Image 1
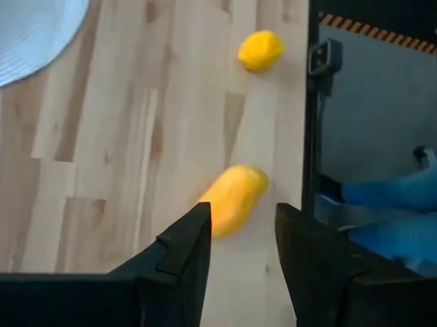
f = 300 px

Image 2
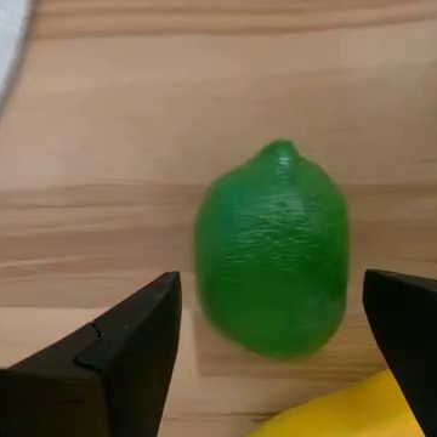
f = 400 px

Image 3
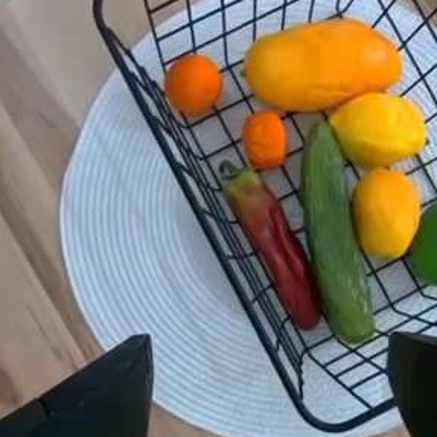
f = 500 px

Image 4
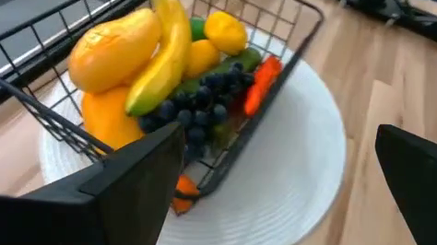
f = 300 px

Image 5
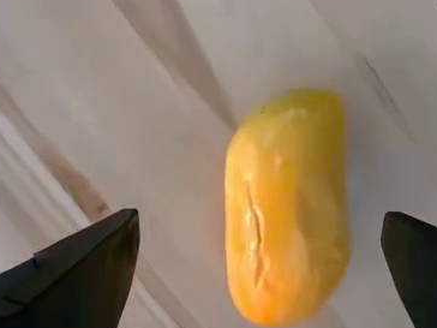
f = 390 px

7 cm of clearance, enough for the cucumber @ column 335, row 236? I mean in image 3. Yes.
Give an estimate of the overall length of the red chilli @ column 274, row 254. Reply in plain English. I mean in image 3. 12.8 cm end to end.
